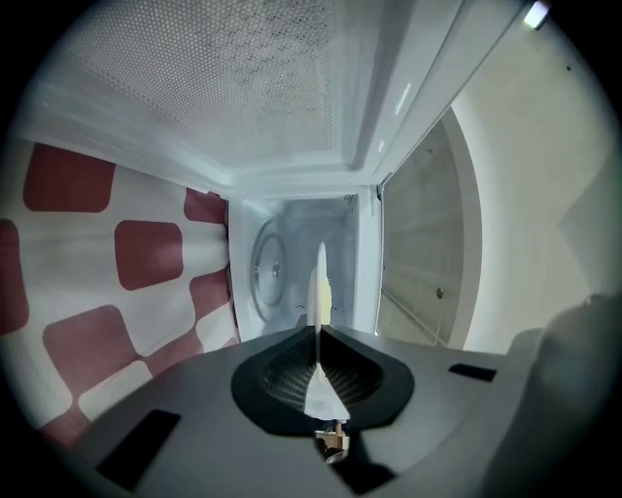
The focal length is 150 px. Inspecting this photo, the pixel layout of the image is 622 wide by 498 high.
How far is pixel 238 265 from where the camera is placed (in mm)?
226

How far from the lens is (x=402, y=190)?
4116mm

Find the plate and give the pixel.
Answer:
(318,277)

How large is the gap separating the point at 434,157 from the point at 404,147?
406.5cm

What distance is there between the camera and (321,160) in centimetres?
12.9

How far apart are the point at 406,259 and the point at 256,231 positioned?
5.046m

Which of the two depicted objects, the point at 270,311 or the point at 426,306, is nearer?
the point at 270,311

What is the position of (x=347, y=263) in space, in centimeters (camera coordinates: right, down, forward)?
(9.8, 2.8, 41.2)

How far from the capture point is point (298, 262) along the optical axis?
48.1 cm

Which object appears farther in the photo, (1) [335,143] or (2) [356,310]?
(2) [356,310]

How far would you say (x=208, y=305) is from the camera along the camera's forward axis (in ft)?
0.635

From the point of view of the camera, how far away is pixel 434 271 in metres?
2.866

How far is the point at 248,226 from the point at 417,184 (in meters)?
4.666

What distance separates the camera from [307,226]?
461mm

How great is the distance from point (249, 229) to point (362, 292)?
207 mm

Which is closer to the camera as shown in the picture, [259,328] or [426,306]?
[259,328]

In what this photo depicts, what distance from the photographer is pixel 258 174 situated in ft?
0.524

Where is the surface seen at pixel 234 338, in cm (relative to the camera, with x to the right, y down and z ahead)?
(-15.7, 17.1, 25.0)
